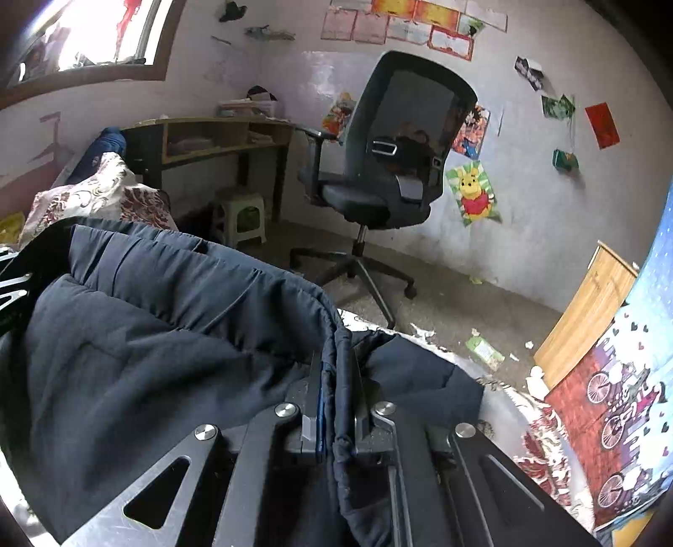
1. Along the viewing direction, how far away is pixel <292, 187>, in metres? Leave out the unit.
1.645
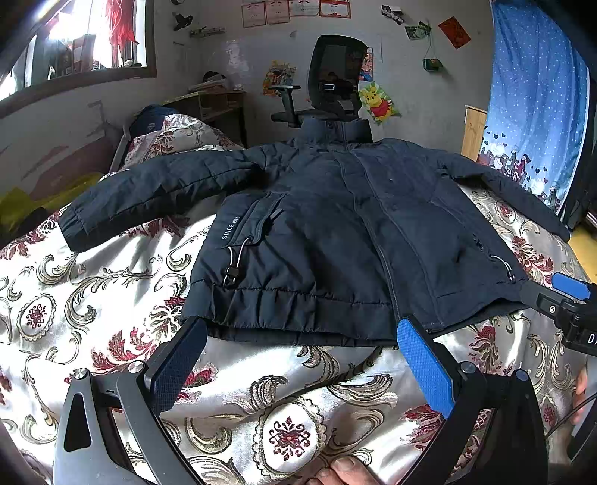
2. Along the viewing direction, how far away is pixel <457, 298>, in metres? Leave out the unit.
0.233
